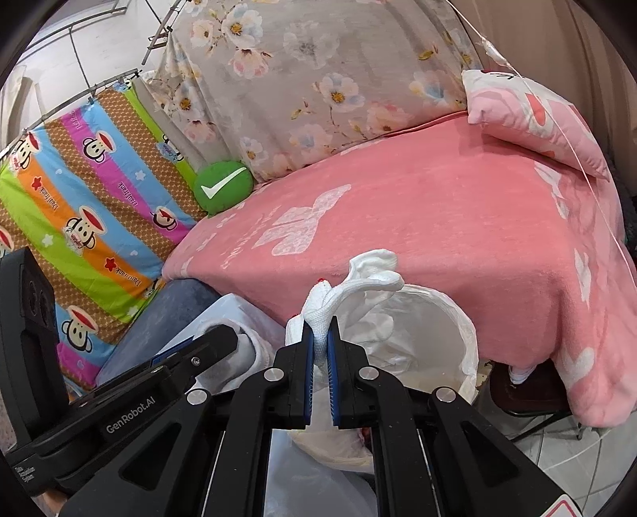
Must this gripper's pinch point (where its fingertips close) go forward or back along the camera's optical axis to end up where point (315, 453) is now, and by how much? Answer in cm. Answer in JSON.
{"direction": "forward", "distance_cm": 7.7}

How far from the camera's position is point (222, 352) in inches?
5.37

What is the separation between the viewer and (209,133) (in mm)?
1104

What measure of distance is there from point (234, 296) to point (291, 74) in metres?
0.839

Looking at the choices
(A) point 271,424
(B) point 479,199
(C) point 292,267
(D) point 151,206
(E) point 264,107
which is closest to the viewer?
(A) point 271,424

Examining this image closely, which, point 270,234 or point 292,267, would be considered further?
point 270,234

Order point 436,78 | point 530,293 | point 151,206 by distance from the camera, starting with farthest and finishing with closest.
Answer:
1. point 151,206
2. point 436,78
3. point 530,293

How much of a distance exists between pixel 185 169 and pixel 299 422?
1511 millimetres

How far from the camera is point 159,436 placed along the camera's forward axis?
0.045m

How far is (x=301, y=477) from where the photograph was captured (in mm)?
199

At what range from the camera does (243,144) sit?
1.106 m

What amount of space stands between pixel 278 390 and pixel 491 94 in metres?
0.599

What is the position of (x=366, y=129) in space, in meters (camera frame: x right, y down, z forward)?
(0.178, -0.538, 0.846)

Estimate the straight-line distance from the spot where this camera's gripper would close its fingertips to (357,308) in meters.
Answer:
0.024

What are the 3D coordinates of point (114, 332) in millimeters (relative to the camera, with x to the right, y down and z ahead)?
(-991, 314, 847)

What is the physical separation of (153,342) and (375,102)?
119.0 centimetres

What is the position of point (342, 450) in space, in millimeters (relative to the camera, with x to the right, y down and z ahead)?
(24, 195, 210)

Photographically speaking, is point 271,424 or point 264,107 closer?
point 271,424

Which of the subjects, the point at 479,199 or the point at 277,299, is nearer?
the point at 479,199

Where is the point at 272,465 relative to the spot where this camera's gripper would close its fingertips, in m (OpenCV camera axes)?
(-0.060, 0.204, 0.094)

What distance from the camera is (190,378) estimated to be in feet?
0.343

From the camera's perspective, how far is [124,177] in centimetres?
88.8

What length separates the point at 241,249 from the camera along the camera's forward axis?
673mm

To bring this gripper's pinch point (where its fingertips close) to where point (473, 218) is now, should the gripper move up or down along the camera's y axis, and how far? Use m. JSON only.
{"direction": "up", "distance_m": 0.111}

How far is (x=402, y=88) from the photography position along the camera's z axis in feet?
2.115

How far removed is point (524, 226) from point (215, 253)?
2.714ft

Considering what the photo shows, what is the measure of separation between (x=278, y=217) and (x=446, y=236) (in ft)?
1.687
